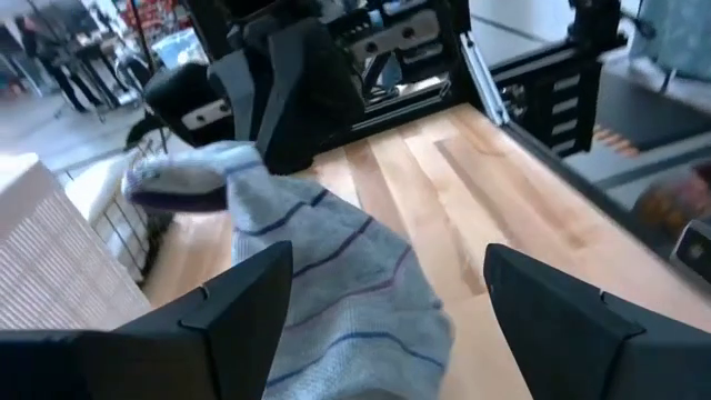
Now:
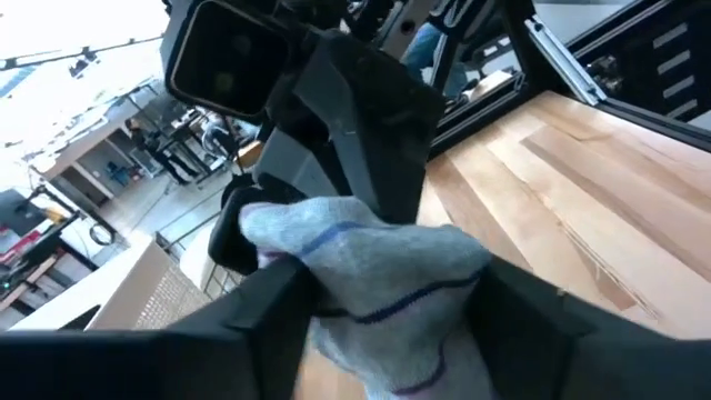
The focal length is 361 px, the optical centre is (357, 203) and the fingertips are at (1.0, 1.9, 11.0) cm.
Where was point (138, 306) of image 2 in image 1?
[11, 224]
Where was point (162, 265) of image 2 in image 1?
[46, 187]
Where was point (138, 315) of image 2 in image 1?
[8, 234]
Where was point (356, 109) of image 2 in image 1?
[295, 85]
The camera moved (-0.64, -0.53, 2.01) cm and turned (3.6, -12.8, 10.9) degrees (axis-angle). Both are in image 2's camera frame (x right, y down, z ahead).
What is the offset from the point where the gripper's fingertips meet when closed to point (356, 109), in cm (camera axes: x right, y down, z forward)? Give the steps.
Match in image 1: (295, 85)
Lens distortion: small
Corrected for the turn = (295, 85) rotated by (-3.6, 12.8, -10.9) degrees = (358, 117)
Disparity in y = 117 - 109 = 8 px, too small to triangulate
Depth by eye ≈ 13.0 cm
Right of the camera = (x - centre x) × depth / focal length = (356 - 357) × 13.0 / 361 = 0.0 cm
Down from the camera = (y - centre y) × depth / focal length = (109 - 203) × 13.0 / 361 = -3.4 cm
From the fingertips = (right, down, depth) - fingertips = (0.0, -3.4, 13.0) - (1.0, 1.9, 11.0) = (-1.0, -5.3, 2.0) cm
Would the fingertips close on that exact spot? no
